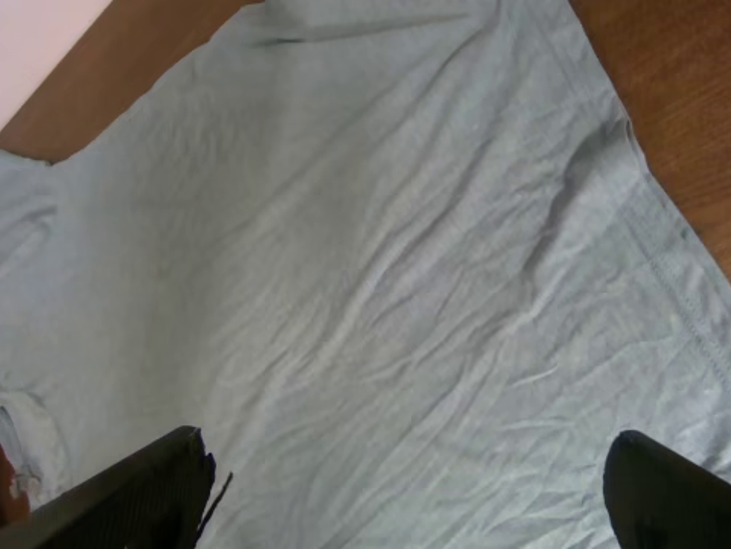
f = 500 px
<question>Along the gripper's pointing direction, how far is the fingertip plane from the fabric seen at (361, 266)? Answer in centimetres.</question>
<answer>26.0 centimetres</answer>
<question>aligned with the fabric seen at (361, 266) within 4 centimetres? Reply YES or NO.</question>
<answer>NO</answer>
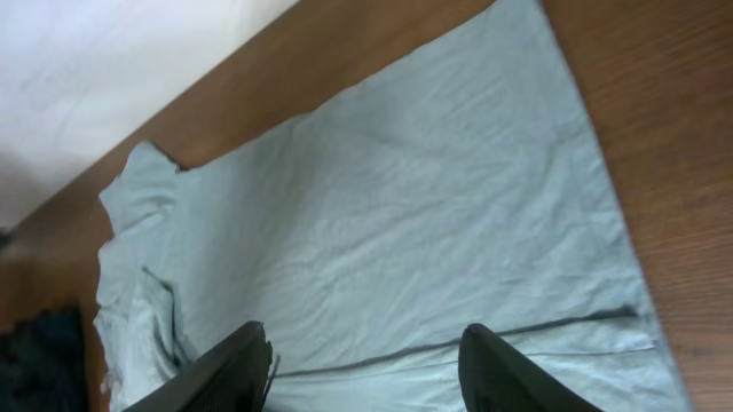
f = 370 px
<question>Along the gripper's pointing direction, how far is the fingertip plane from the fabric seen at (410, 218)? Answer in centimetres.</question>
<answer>22.6 centimetres</answer>
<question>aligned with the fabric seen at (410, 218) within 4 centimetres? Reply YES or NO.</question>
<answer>NO</answer>
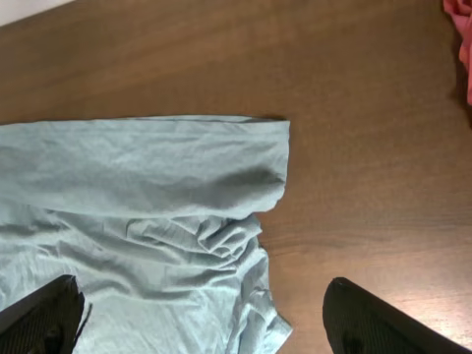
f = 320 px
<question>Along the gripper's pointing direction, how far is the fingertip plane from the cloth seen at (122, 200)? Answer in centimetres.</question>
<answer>32.9 centimetres</answer>
